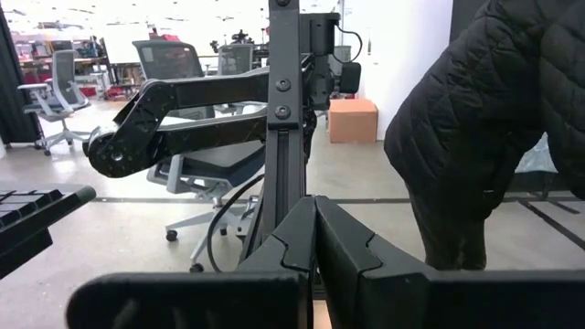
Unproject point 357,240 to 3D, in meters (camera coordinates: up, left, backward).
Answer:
(-0.018, -0.016, -0.071)

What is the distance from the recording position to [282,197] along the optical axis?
18.2 cm

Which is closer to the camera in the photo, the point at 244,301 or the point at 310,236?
the point at 244,301

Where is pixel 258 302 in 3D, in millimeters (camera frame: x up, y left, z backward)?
(-16, 4, -34)

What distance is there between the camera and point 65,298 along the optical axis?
1224 mm

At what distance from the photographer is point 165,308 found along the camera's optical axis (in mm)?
34

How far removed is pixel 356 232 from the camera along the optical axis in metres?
0.075

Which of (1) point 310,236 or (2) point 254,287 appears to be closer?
(2) point 254,287

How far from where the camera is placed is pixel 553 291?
1.33 inches

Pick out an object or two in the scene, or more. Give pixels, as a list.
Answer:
- dark jacket (503, 109)

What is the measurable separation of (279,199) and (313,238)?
105 mm

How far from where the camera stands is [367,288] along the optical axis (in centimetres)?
5.6

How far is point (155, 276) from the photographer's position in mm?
34

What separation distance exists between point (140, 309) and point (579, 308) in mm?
51

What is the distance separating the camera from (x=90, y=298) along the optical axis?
0.112 feet

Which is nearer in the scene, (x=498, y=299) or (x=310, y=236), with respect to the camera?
(x=498, y=299)

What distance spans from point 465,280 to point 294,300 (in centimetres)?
2.0

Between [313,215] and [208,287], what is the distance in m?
0.055
